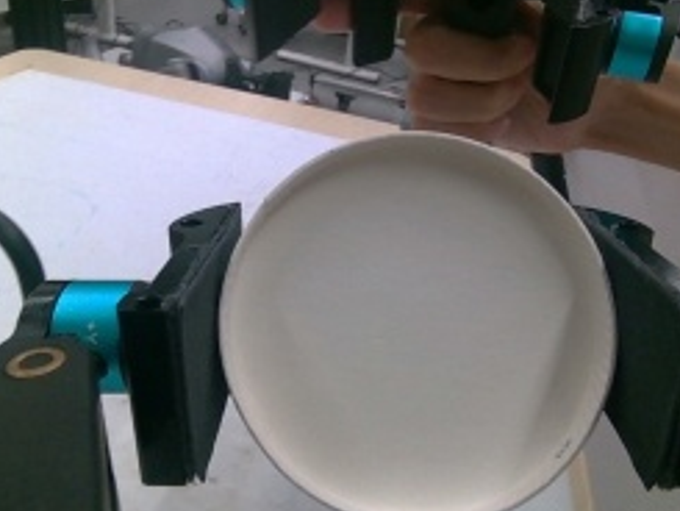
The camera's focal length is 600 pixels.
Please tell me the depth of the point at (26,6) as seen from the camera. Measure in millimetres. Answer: About 1235 mm.
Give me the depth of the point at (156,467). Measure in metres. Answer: About 0.080 m.
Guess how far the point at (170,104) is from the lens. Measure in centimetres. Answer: About 57.4 cm.
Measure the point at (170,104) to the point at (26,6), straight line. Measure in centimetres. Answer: About 89.9 cm.
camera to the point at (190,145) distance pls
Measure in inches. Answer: About 19.9 in.
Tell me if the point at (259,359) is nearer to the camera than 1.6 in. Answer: No.
